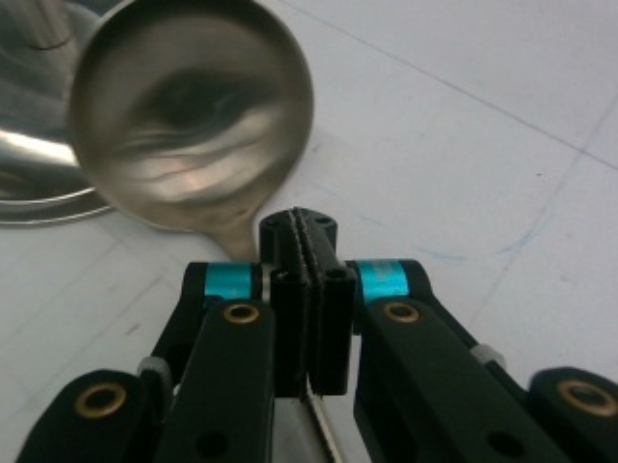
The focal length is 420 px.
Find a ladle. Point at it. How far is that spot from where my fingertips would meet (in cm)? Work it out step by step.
Where the fingertips would meet: at (283, 255), depth ≈ 11.2 cm
Ladle: at (192, 95), depth ≈ 10.4 cm
Forward = object depth - fingertip depth = 10.4 - 11.2 = -0.8 cm
Right of the fingertips ≈ -2.3 cm
Down from the fingertips ≈ -4.0 cm
Total distance = sqrt(forward^2 + right^2 + down^2) = sqrt((-0.8)^2 + (-2.3)^2 + (-4.0)^2) = 4.7 cm
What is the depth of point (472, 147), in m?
0.15
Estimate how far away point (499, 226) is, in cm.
13.2
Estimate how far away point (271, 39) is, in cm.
10.4
